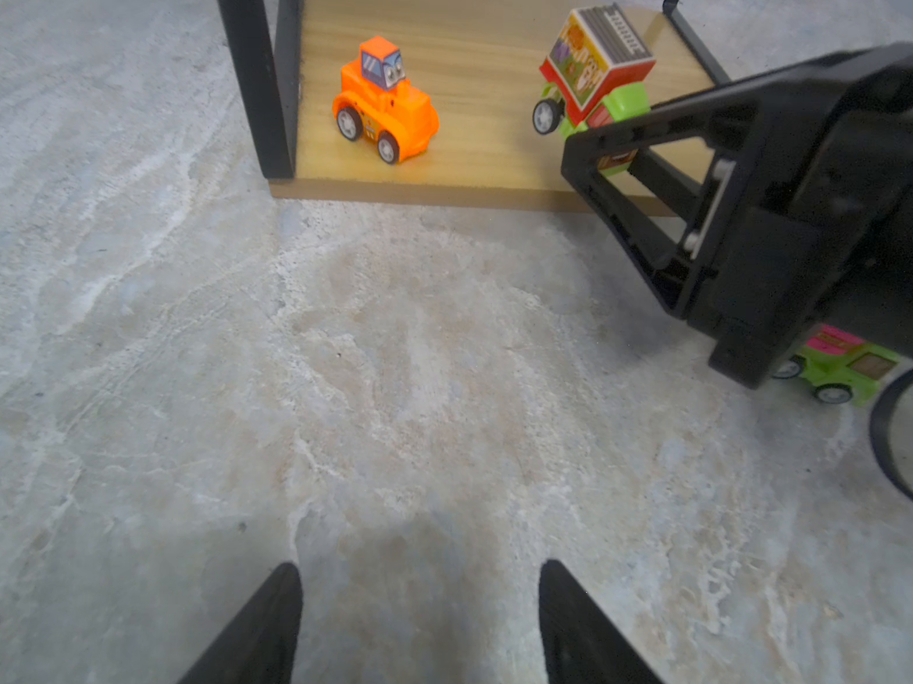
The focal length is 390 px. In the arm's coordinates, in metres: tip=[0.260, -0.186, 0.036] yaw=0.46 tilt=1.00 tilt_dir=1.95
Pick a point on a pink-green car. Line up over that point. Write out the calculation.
Pink-green car: pixel (837, 368)
Spot straight below the gripper: (405, 586)
Gap right in the picture ≈ 0.167 m
Gap up in the picture ≈ 0.068 m
Picture right, in the arm's axes = (cos(yaw), sin(yaw)) = (cos(0.46), sin(0.46)) = (0.896, 0.444)
Picture up, in the arm's axes = (-sin(yaw), cos(yaw)) = (-0.444, 0.896)
Move = gap right · picture right + gap up · picture up = 0.167 · (0.896, 0.444) + 0.068 · (-0.444, 0.896) = (0.119, 0.135) m
New position = tip + move = (0.260, -0.186) + (0.119, 0.135) = (0.379, -0.051) m
Length of the move = √(0.119² + 0.135²) = 0.180 m
Lined up before the move (within 0.02 m)? 0.180 ≥ 0.02, so no
